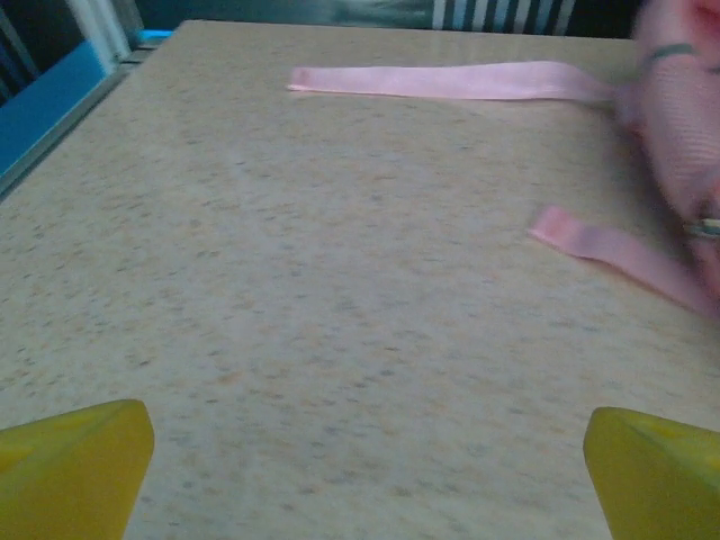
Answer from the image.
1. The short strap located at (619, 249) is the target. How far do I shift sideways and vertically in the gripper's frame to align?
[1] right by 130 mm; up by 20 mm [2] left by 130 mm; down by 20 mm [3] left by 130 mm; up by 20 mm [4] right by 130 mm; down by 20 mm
[4]
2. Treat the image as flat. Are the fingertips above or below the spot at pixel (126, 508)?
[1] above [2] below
[1]
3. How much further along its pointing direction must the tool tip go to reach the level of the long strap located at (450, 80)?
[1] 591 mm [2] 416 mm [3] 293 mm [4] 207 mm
[3]
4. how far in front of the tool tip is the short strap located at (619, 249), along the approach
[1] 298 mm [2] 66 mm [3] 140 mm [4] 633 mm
[3]
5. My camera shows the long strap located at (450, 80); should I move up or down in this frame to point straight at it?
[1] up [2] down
[1]
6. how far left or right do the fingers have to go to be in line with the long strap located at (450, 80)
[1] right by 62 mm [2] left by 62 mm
[1]
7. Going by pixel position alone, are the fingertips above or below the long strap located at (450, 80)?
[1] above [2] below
[2]
